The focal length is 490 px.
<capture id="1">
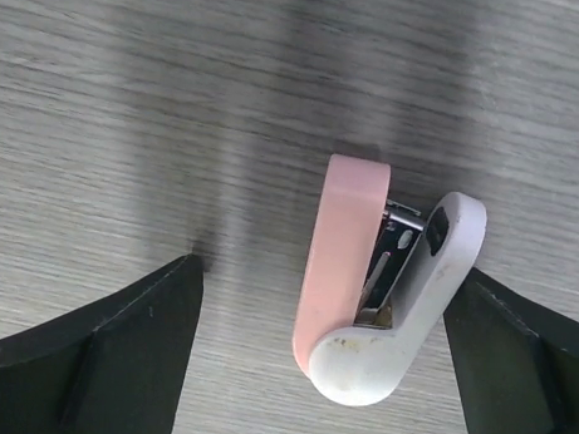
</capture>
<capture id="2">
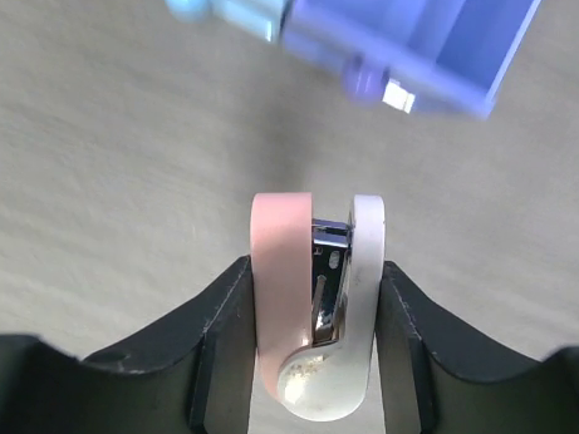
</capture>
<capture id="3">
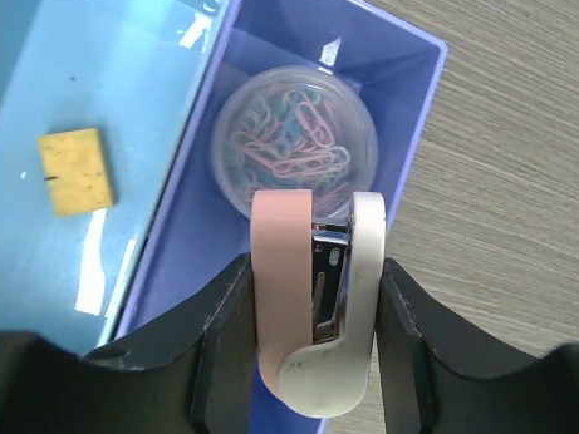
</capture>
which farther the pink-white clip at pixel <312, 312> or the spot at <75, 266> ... The spot at <75, 266>
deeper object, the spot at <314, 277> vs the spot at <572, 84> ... The spot at <572, 84>
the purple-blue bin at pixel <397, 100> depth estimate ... 0.189 m
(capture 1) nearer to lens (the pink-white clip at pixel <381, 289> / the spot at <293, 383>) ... The pink-white clip at pixel <381, 289>
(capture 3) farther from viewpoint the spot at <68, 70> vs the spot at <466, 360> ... The spot at <68, 70>
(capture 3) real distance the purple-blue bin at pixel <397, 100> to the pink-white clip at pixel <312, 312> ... 0.098 m
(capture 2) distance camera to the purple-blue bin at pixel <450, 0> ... 0.214 m
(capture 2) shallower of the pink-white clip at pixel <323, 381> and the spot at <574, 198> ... The pink-white clip at pixel <323, 381>
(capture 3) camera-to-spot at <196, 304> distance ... 0.106 m
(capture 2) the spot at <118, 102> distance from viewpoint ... 0.225 m
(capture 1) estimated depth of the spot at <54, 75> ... 0.133 m
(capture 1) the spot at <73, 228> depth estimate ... 0.154 m
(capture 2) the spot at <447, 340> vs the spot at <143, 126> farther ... The spot at <143, 126>
